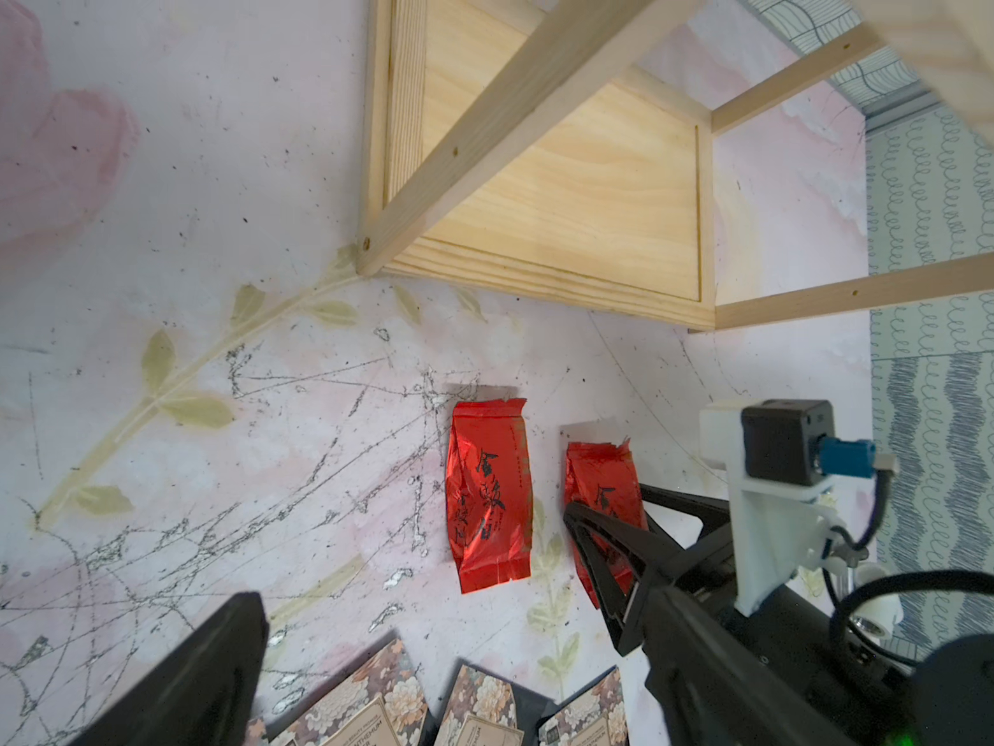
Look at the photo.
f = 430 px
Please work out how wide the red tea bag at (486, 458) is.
Somewhere near 53 millimetres.

